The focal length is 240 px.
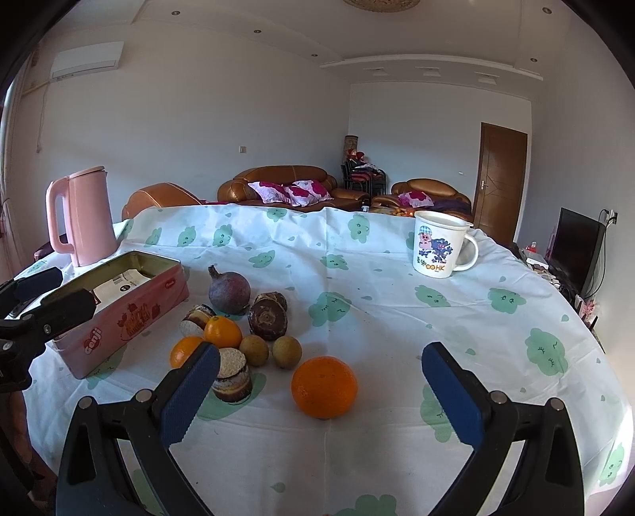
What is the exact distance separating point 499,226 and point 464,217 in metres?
1.175

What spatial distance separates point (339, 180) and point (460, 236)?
14.529 ft

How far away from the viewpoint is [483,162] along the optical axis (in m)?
3.127

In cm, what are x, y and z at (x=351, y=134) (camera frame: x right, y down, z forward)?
(62.7, -279.8, 432.8)

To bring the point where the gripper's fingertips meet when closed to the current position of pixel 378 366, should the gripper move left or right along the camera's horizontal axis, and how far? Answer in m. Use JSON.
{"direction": "right", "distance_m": 0.050}

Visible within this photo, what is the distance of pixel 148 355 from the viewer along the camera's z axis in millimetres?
188

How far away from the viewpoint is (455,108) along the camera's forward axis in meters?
3.027

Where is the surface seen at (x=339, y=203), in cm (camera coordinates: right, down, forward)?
(25.1, -94.1, 316.4)

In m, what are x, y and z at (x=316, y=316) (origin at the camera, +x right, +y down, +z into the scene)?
(-0.004, 0.046, 0.263)

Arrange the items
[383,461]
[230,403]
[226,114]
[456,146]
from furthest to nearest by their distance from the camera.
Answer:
[456,146] → [226,114] → [230,403] → [383,461]

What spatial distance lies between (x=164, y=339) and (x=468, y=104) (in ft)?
15.804

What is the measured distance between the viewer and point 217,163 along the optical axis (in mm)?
2506

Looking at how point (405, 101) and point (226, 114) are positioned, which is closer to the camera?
point (226, 114)

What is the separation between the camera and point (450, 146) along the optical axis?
3360 millimetres

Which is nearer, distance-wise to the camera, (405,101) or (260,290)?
(260,290)

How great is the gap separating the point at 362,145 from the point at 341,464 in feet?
16.411

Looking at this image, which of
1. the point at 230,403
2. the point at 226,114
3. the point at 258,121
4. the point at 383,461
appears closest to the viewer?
the point at 383,461

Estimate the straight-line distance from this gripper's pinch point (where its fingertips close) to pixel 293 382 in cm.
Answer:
5.5

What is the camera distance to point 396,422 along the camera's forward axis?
14.6 cm

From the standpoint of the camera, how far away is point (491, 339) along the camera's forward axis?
225 millimetres

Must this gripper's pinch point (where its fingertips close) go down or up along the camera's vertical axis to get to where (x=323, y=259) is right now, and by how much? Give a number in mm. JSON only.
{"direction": "up", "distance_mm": 61}

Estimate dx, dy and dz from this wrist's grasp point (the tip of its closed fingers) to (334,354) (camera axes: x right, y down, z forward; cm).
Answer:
(1.2, 3.7, 8.4)

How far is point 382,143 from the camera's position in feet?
13.264

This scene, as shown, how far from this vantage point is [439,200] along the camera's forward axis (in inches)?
128.28

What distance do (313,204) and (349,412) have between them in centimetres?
290.5

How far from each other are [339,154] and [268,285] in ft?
15.167

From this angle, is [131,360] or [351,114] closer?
[131,360]
